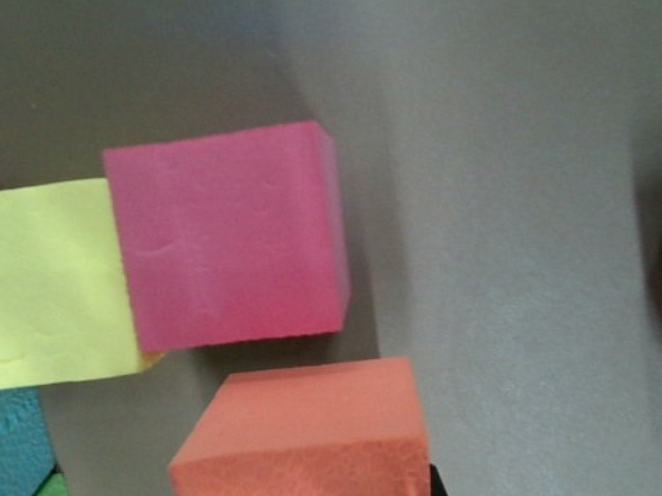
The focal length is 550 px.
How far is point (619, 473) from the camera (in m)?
0.228
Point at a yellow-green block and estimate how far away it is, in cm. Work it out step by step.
Location: (17, 270)
Edges: (13, 189), (41, 384)
Apparent size = sqrt((41 - 13)^2 + (384 - 189)^2) = 197 px
Real size ≈ 5.8 cm
Depth = focal length * real size / apparent size = 550 * 5.8 / 197 = 16.2 cm
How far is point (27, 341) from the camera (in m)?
0.162
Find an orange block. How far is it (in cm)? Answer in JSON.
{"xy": [300, 475], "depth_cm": 12.2}
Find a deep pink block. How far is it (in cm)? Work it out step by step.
Location: (230, 218)
Edges: (216, 136), (245, 340)
Apparent size = sqrt((245 - 216)^2 + (340 - 136)^2) = 206 px
Real size ≈ 5.7 cm
Depth = focal length * real size / apparent size = 550 * 5.7 / 206 = 15.2 cm
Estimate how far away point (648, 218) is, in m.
0.210
